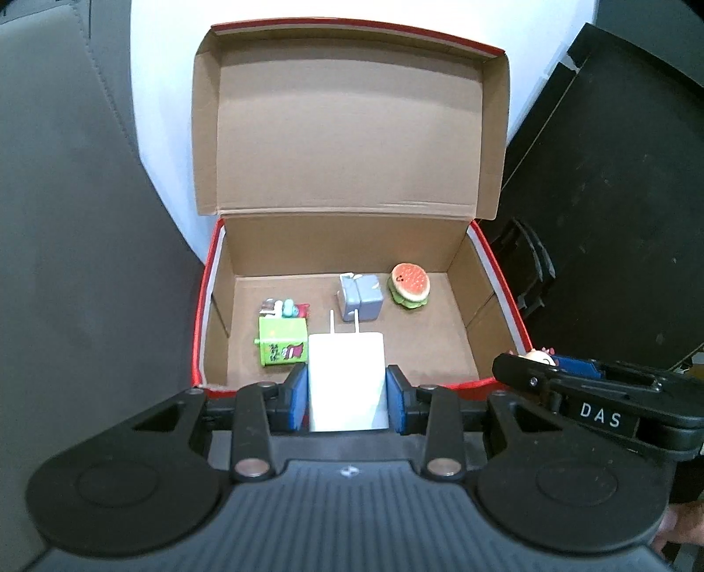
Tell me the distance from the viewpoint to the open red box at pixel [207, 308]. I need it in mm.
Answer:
287 millimetres
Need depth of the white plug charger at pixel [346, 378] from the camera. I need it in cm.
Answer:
14.4 centimetres
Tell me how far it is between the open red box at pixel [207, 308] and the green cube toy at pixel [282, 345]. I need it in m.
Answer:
0.086 metres
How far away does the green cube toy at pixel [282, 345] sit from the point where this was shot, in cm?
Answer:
32.7 centimetres
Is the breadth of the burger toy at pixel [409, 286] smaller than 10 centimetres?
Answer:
yes
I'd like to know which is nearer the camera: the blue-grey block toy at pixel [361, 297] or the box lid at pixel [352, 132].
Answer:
the box lid
